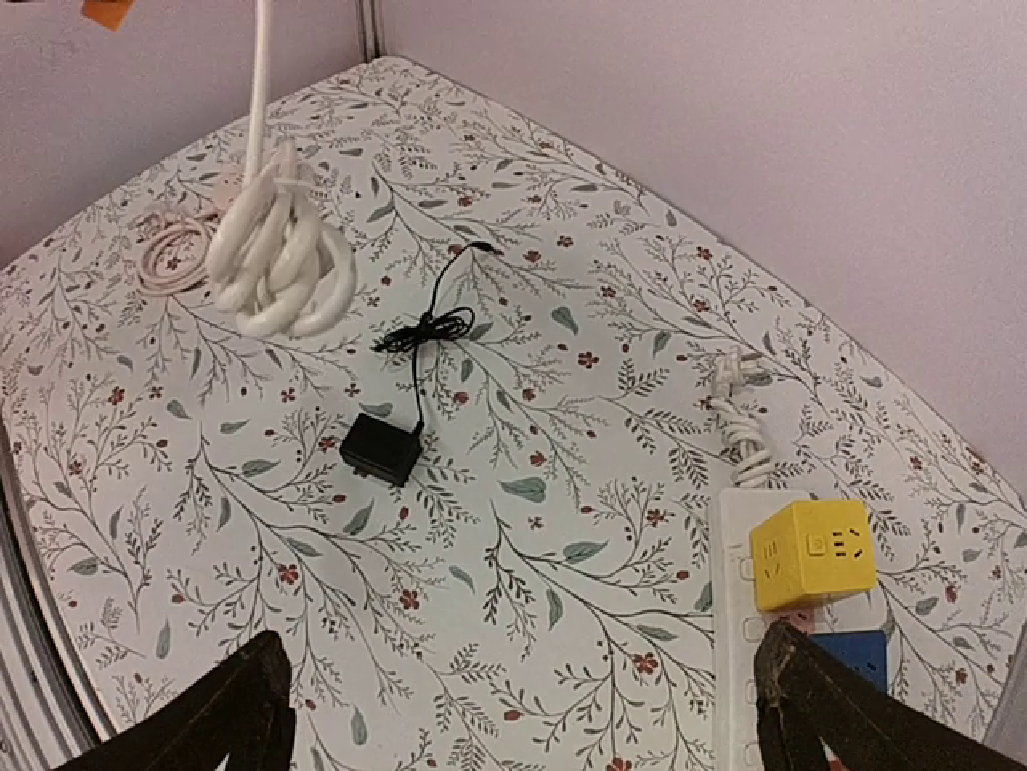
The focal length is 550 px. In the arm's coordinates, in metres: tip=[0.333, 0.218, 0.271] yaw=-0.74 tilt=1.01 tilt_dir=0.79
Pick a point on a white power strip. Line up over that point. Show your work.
White power strip: at (740, 509)
Where the gripper would land: (500, 690)
Offset right in the picture ≈ 0.169 m
Offset up in the picture ≈ 0.111 m
Picture right, in the arm's axes = (cos(yaw), sin(yaw)) = (cos(-0.74), sin(-0.74)) = (0.738, -0.674)
Picture up, in the arm's axes = (-sin(yaw), cos(yaw)) = (0.674, 0.738)
Move = offset right * picture right + offset up * picture up = 0.169 * (0.738, -0.674) + 0.111 * (0.674, 0.738) = (0.200, -0.032) m
Goal = tip + move = (0.333, 0.218) + (0.200, -0.032) = (0.533, 0.186) m
Length of the move = sqrt(0.200^2 + (-0.032)^2) = 0.203 m
Lined up to begin with (within 0.02 m)? 0.203 >= 0.02, so no
